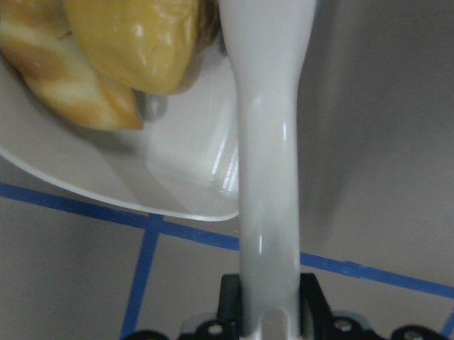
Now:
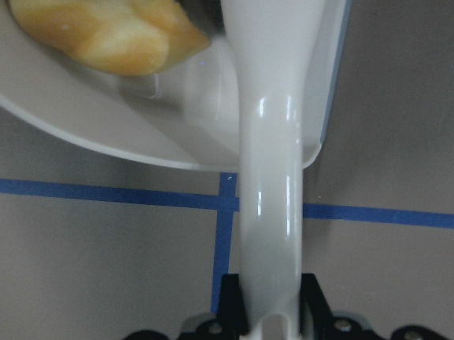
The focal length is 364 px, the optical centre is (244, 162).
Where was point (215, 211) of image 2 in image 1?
[142, 230]
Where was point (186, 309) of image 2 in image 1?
[101, 317]
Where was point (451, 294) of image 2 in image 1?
hidden
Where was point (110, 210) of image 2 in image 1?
[46, 216]
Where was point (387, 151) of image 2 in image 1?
hidden
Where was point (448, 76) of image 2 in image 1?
[348, 150]
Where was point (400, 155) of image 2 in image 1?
[305, 207]
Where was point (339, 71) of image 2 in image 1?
hidden
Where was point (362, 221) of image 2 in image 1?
hidden
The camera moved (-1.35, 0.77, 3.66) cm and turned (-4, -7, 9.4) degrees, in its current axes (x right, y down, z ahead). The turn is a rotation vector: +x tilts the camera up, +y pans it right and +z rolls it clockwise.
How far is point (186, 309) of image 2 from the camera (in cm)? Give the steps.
In image 1: (101, 317)
Lens distortion: small
Without the rotation = (101, 317) rotated by (4, 7, -9.4) degrees = (176, 299)
Shift in x = 176 - 186 = -10 px
Pixels from centre = 176 - 244 = -68 px
Depth = (focal length × move right - pixels from centre × move ahead) / shift = (364 × (-1.35) - (-68) × 3.66) / (-10) = (-491.4 - (-248.88)) / (-10) = -242.52 / (-10) = 24.3 cm
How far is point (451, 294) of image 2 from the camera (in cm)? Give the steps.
In image 1: hidden, so can't triangulate
Depth by eye ≈ 24.0 cm
